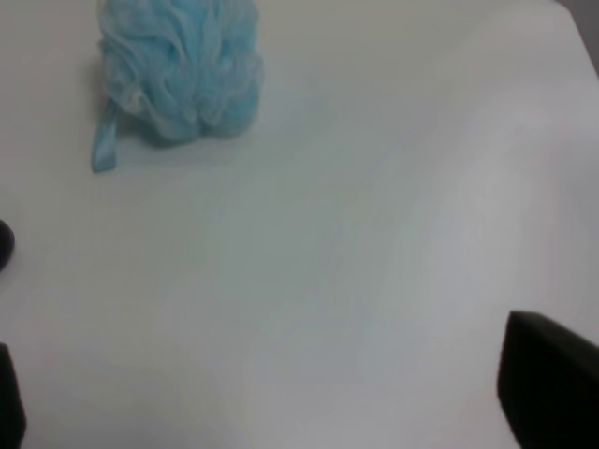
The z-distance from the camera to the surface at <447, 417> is 35.2 cm.
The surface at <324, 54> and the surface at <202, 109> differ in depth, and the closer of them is the surface at <202, 109>.
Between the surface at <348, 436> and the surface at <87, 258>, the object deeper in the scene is the surface at <87, 258>.
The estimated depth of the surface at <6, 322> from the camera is 37.8 cm.
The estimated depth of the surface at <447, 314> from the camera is 39.0 cm.
